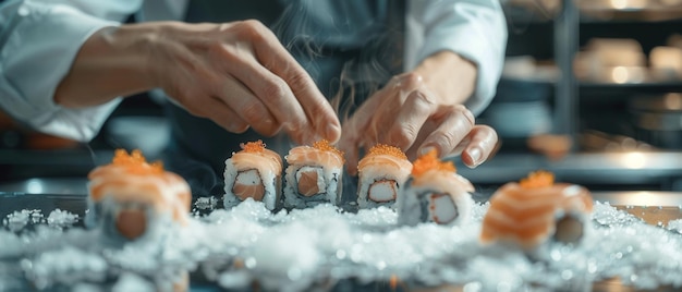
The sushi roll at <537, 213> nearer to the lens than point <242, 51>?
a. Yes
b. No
a
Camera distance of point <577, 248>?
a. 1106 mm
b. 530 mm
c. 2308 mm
b
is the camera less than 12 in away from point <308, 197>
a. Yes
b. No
b
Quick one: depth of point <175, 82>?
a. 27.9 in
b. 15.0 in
a
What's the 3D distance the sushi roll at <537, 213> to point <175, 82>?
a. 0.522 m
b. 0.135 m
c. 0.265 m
c
